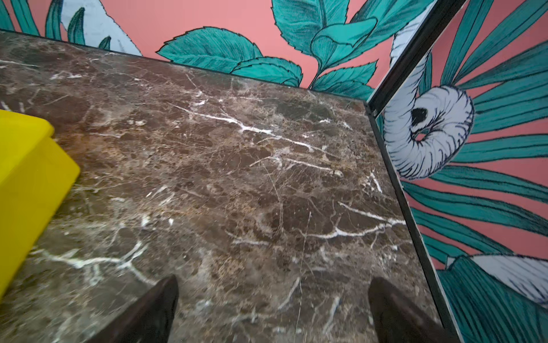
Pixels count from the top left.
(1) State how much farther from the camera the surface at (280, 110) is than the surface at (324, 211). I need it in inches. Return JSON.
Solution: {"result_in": 3.9}
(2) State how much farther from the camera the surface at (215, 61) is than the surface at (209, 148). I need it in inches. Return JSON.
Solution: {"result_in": 4.8}
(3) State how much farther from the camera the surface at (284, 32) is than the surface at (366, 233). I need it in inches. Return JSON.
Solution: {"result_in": 4.2}
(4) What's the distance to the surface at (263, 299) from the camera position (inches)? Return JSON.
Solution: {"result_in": 8.8}
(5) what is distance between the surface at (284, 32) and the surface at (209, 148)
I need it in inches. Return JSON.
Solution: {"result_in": 11.0}
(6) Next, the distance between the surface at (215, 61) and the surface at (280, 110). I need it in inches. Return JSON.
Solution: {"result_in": 7.6}
